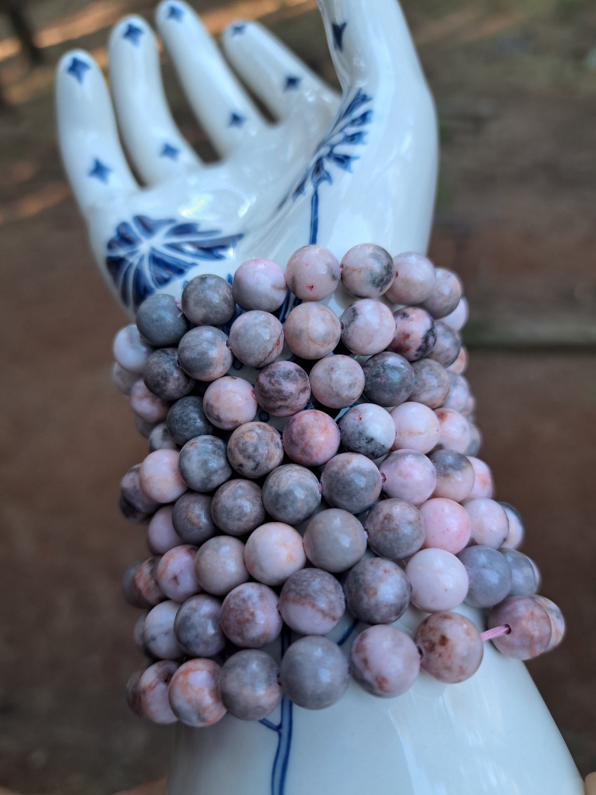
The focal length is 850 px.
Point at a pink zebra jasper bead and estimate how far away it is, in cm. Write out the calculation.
Position in the image: (449, 647)
Endpoints: (432, 614), (465, 679)
Size in pixels = sqrt((465 - 432)**2 + (679 - 614)**2) = 73 px
Actual size ~ 1.0 cm
Depth = focal length * actual size / size in pixels = 850 * 1.0 / 73 = 11.6 cm
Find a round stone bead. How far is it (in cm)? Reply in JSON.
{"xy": [314, 673], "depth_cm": 11.4}
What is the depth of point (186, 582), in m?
0.127
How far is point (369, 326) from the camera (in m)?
0.129
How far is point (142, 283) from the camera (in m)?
0.159
